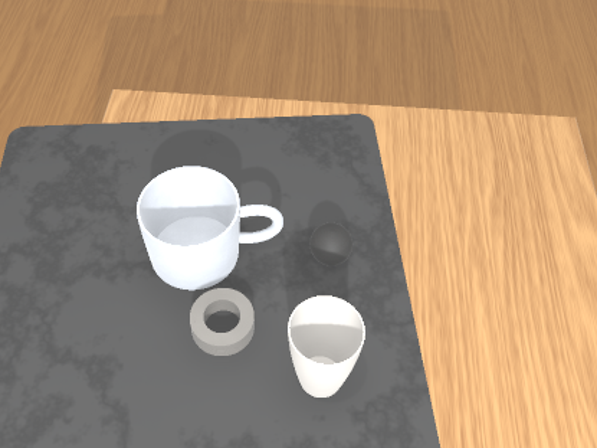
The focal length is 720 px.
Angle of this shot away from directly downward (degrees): 36
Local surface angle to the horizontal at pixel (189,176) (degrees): 88
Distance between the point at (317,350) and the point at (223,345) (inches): 3.1
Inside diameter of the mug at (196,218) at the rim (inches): 3.4
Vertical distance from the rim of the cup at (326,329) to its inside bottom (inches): 3.2
